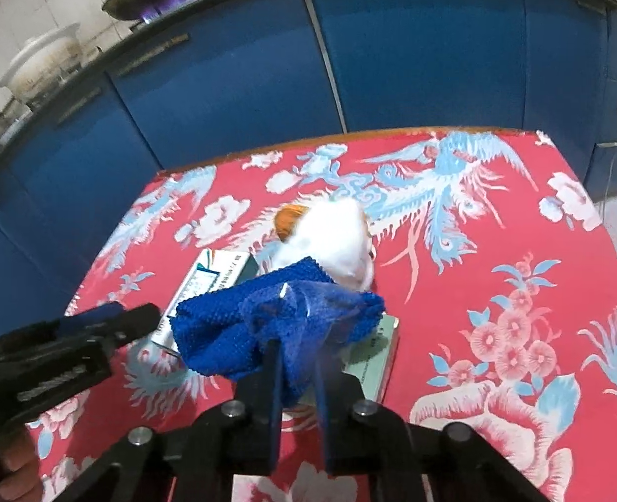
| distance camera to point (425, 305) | 18 centimeters. |
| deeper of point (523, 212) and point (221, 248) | Point (221, 248). |
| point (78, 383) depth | 9 centimeters. |
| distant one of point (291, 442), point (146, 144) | Point (146, 144). |
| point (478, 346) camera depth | 15 centimeters. |
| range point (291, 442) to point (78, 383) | 11 centimeters. |
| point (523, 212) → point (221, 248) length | 26 centimeters. |
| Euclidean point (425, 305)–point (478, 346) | 4 centimeters. |
